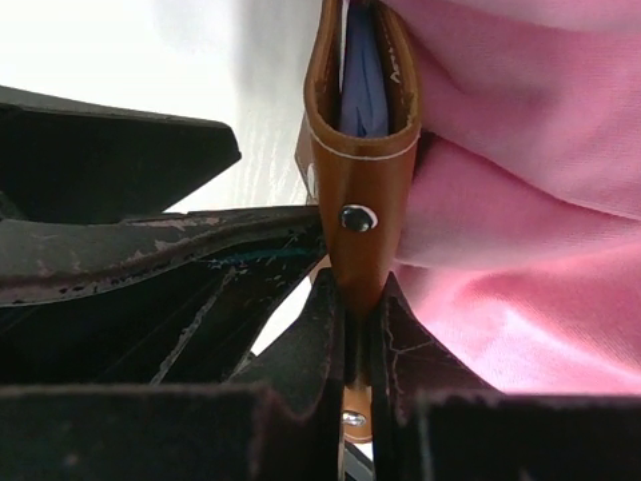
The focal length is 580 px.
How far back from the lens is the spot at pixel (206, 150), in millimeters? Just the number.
173
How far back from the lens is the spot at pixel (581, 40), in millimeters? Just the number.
105
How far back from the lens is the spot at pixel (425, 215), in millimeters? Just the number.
145
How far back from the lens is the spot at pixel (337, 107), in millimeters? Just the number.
104
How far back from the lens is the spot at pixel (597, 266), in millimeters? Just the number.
138
